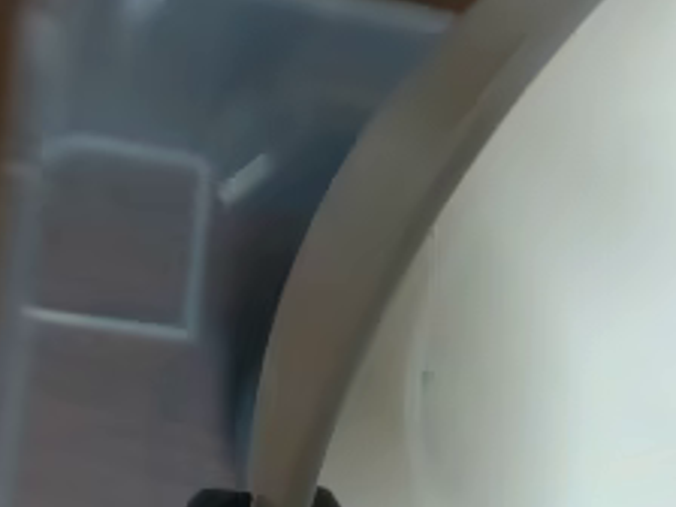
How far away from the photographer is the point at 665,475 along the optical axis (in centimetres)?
16.0

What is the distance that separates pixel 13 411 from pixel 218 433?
0.263 ft

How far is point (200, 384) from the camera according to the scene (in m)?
0.390

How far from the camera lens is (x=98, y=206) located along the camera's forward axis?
38.6 centimetres

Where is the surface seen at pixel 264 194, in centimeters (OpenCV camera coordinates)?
(-3.2, -2.5, 41.8)

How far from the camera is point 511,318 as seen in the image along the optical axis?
14.8 centimetres

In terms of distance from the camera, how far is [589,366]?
0.154 metres

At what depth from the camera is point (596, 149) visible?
144mm

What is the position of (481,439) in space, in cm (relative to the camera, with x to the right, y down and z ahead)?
(2.1, 2.7, 14.9)

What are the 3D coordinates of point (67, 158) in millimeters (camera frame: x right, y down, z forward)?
(-109, -38, 385)

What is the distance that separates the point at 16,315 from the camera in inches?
14.41

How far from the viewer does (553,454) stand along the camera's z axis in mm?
154

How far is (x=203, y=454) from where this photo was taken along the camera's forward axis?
0.385m

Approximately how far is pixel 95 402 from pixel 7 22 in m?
0.159
